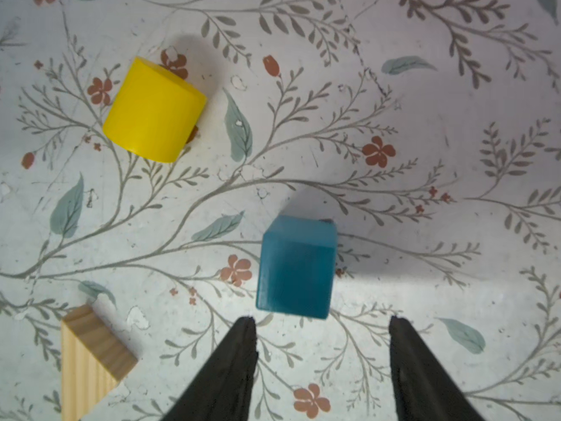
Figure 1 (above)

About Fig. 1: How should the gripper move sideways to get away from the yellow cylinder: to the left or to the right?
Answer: right
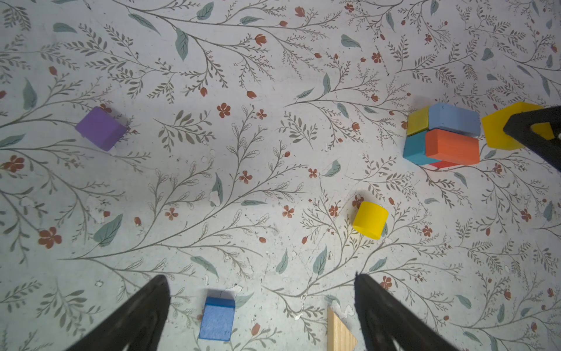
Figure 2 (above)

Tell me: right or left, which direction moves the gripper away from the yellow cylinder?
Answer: left
